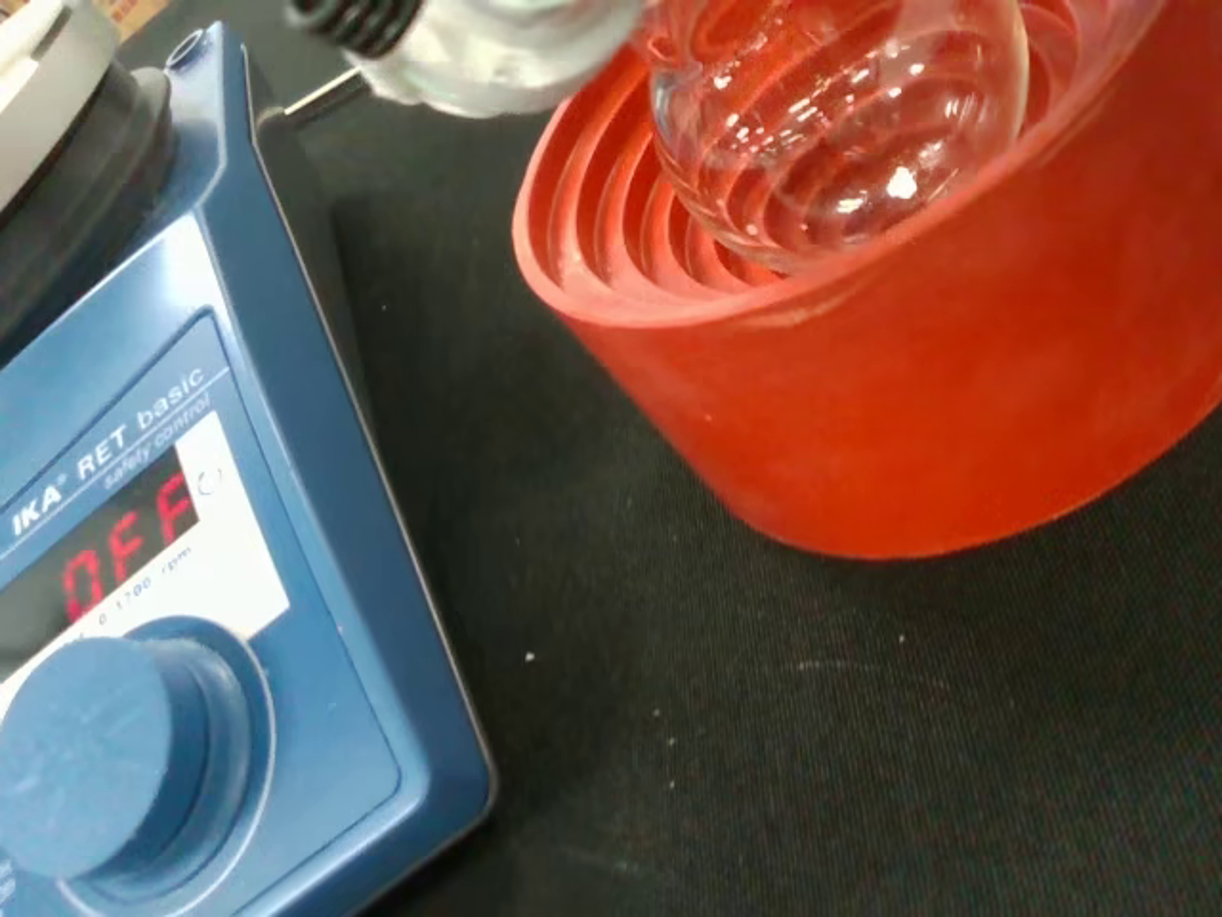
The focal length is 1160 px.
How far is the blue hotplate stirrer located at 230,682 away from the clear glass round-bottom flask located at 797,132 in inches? About 4.1 inches
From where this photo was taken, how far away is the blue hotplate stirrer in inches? About 6.2 inches
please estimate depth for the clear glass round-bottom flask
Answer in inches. About 5.9 inches
